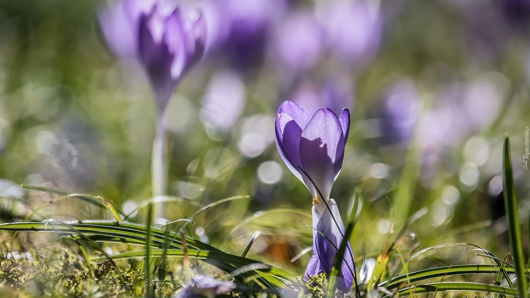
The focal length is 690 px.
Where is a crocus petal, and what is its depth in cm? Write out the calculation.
Pixel: (157, 57)
Endpoints: (149, 15), (163, 109)
Size in the image = √((163 − 149)² + (109 − 15)²) = 95 px
Physical size ≈ 5.1 cm
Depth = focal length × physical size ÷ size in the image = 690 × 5.1 ÷ 95 = 37.0 cm
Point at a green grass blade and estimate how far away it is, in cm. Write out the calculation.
Pixel: (217, 258)
Endpoints: (93, 258), (295, 276)
Size in the image = √((295 − 93)² + (276 − 258)²) = 203 px
Physical size ≈ 7.4 cm
Depth = focal length × physical size ÷ size in the image = 690 × 7.4 ÷ 203 = 25.2 cm
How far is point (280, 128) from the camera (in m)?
0.26
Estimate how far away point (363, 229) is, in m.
0.40
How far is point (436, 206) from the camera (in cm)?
44.3
